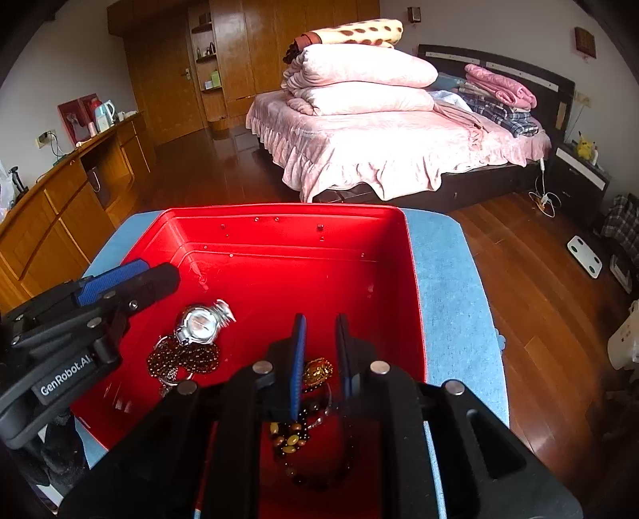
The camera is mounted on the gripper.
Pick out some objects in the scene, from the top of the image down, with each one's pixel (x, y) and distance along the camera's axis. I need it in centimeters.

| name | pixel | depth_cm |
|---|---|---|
| folded pink quilt | [318, 64] | 68.4 |
| folded pink quilt | [349, 97] | 81.0 |
| wooden cabinet | [132, 151] | 137.7 |
| bed | [415, 160] | 81.6 |
| red tray | [271, 263] | 25.3 |

